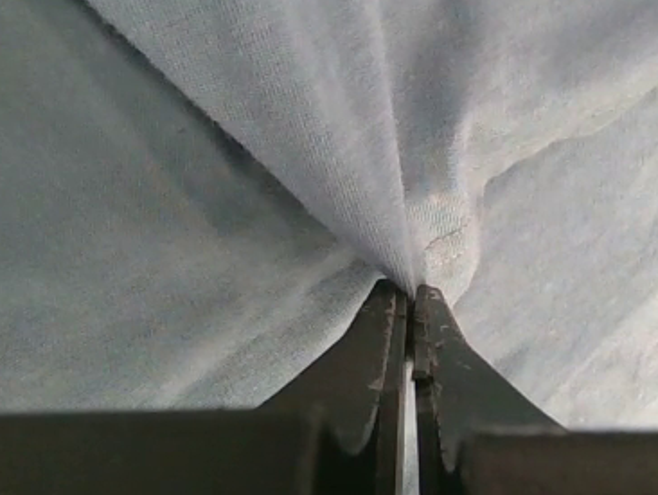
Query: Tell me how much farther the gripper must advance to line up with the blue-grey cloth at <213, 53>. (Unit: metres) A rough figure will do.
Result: 0.02
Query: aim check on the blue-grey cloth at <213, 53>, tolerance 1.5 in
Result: no
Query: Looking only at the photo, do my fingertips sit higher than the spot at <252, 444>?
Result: yes
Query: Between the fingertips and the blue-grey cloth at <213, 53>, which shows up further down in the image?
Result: the fingertips
